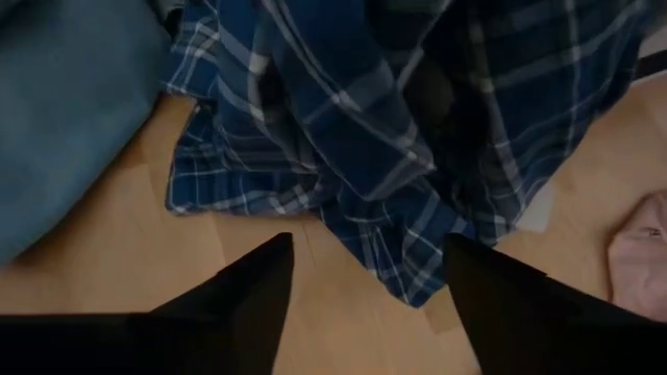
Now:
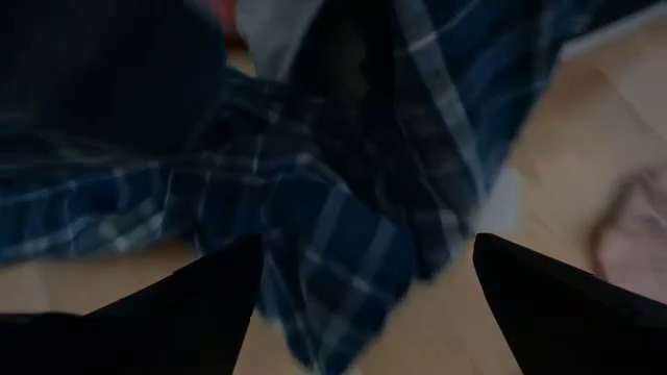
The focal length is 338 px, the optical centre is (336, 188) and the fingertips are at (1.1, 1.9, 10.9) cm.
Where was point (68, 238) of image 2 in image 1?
[242, 202]
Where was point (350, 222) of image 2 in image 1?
[436, 219]
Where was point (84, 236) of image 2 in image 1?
[256, 203]
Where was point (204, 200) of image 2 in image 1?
[342, 191]
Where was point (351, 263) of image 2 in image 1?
[436, 240]
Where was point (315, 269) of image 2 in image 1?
[414, 241]
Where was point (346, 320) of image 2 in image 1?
[429, 272]
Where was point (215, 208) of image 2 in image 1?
[346, 197]
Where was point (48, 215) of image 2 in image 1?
[229, 187]
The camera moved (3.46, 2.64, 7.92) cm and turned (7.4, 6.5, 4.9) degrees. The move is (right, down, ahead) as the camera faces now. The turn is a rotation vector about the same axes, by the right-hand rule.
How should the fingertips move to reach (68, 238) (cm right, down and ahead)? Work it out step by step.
Same point in image 1: (242, 202)
Lens distortion: small
Corrected for the turn = (242, 202) rotated by (-7.4, -6.5, -4.9) degrees = (201, 258)
Parallax in x = 201 - 68 = 133 px
Pixels from centre = 201 - 336 = -135 px
Depth = (focal length * move right - pixels from centre * move ahead) / parallax = (338 * 3.46 - (-135) * 7.92) / 133 = (1169.48 - (-1069.2)) / 133 = 2238.68 / 133 = 16.8 cm
Right of the camera ≈ -13.5 cm
Down from the camera ≈ 2.5 cm
Offset = (right, down, depth) - fingertips = (-13.5, 2.5, 16.8) - (1.1, 1.9, 10.9) = (-14.6, 0.6, 5.9) cm
Is that point where the fingertips would close? no
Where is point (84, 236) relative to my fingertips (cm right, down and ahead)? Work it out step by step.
Same point in image 1: (256, 203)
Lens distortion: small
Corrected for the turn = (256, 203) rotated by (-7.4, -6.5, -4.9) degrees = (216, 257)
Parallax in x = 216 - 84 = 132 px
Pixels from centre = 216 - 336 = -120 px
Depth = (focal length * move right - pixels from centre * move ahead) / parallax = (338 * 3.46 - (-120) * 7.92) / 132 = (1169.48 - (-950.4)) / 132 = 2119.88 / 132 = 16.1 cm
Right of the camera = (x - centre x) * depth / focal length = (84 - 336) * 16.1 / 338 = -12.0 cm
Down from the camera = (y - centre y) * depth / focal length = (236 - 188) * 16.1 / 338 = 2.3 cm
Offset = (right, down, depth) - fingertips = (-12.0, 2.3, 16.1) - (1.1, 1.9, 10.9) = (-13.1, 0.4, 5.2) cm
Is that point where the fingertips would close? no
